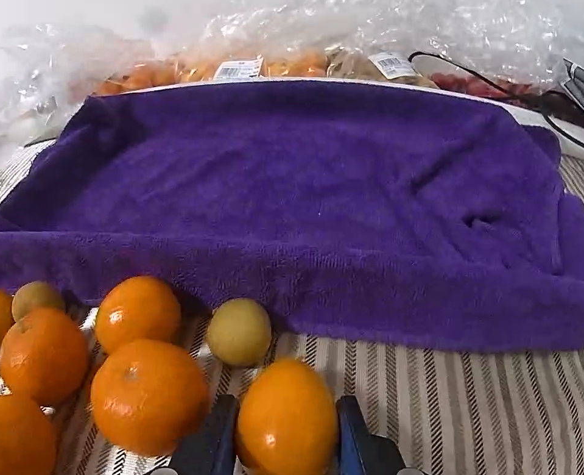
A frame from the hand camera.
Query: Work out which of the spot at column 187, row 362 and the spot at column 215, row 272 is closer to the camera.
(a) the spot at column 187, row 362
(b) the spot at column 215, row 272
Result: (a) the spot at column 187, row 362
Query: the depth at the spot at column 245, row 347?
(a) 8.7 centimeters
(b) 18.8 centimeters
(c) 12.7 centimeters
Result: (c) 12.7 centimeters
Query: the depth at the spot at column 105, row 470?
(a) 10.2 centimeters
(b) 14.5 centimeters
(c) 20.8 centimeters
(d) 7.1 centimeters
Result: (a) 10.2 centimeters
Query: How long would a straight line from the spot at column 77, row 452 to the spot at column 254, row 422 be?
(a) 7.7 centimeters
(b) 14.4 centimeters
(c) 2.2 centimeters
(d) 4.1 centimeters
Result: (a) 7.7 centimeters
Query: How far into the scene is the spot at column 77, row 452, counting from the camera?
(a) 5.6 centimeters
(b) 2.9 centimeters
(c) 10.6 centimeters
(d) 1.5 centimeters
Result: (c) 10.6 centimeters
Query: Distance from camera: which is greater, the spot at column 254, row 422 or the spot at column 156, row 260?
(a) the spot at column 156, row 260
(b) the spot at column 254, row 422
Result: (a) the spot at column 156, row 260
Query: What's the spatial distance between the spot at column 215, row 272 and the spot at column 105, row 470?
(a) 8.4 centimeters
(b) 14.0 centimeters
Result: (a) 8.4 centimeters
